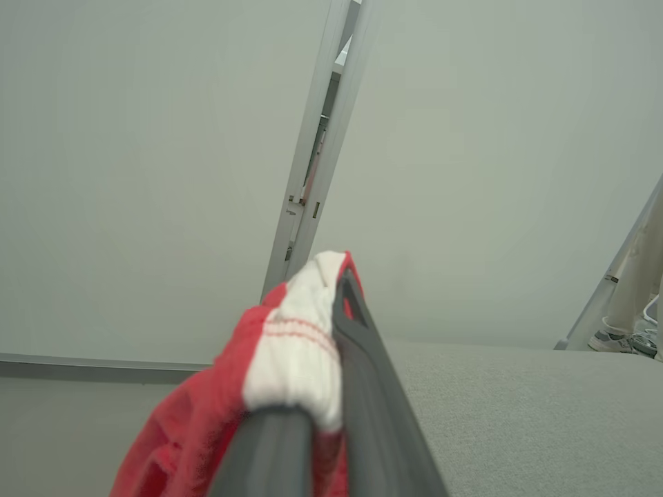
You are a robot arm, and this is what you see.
The surface at (459, 24) is how far from the camera in centimeters? Return JSON.
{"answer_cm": 62.6}
The surface at (202, 236) is how far from the camera in centimeters? Return JSON.
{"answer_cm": 65.1}
The surface at (210, 197) is how far from the camera in centimeters? Return JSON.
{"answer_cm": 62.9}
The surface at (10, 457) is how far from the camera in centimeters? Return JSON.
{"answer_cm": 51.1}
The surface at (431, 347) is how far from the camera in centimeters? Return JSON.
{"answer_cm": 57.4}
The surface at (545, 230) is how far from the camera in centimeters? Return JSON.
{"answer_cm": 89.9}
How far apart, point to point, are the surface at (545, 230) and the surface at (459, 24) in centimeters? Return JSON.
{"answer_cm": 55.9}
